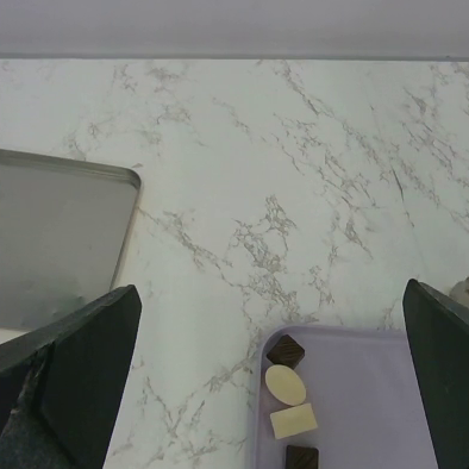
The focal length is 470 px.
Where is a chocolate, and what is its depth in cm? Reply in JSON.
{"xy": [294, 420], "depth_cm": 38.3}
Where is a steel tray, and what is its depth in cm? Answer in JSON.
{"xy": [12, 237], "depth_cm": 45.2}
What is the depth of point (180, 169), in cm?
51.6
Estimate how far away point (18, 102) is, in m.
0.53
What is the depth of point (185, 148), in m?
0.53
